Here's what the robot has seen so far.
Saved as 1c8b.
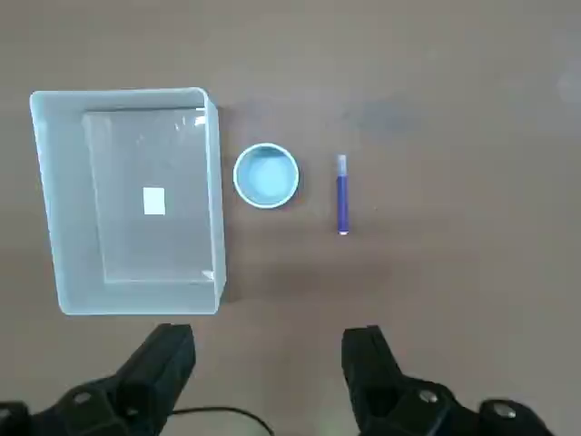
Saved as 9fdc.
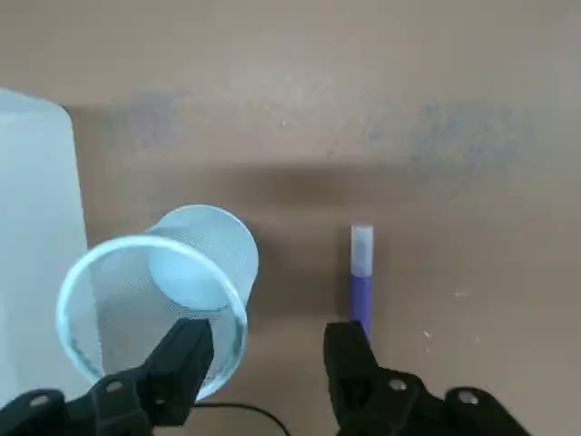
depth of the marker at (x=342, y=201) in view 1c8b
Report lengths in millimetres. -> 575 mm
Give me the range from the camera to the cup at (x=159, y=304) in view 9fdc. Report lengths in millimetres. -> 261 mm
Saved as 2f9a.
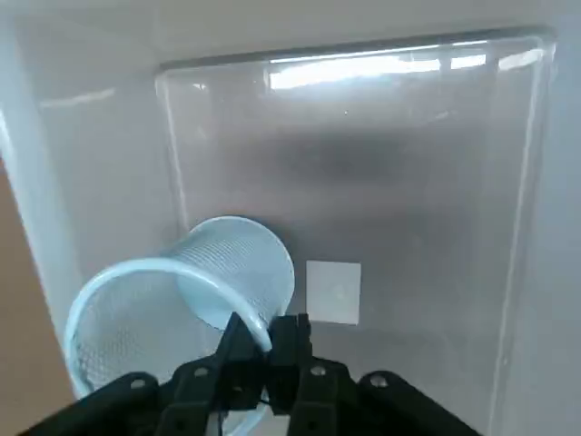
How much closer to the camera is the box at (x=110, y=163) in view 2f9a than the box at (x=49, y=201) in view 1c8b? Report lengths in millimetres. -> 309 mm
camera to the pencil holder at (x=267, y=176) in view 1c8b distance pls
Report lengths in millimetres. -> 580 mm
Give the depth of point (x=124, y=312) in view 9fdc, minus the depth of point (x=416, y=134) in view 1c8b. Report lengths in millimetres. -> -307 mm
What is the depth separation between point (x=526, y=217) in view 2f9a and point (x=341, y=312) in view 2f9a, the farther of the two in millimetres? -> 39 mm
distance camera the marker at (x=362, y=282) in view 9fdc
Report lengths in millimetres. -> 255 mm
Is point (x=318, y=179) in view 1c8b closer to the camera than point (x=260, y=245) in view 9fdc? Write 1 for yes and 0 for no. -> 0
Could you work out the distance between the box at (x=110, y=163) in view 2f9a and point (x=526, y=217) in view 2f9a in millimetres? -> 234 mm
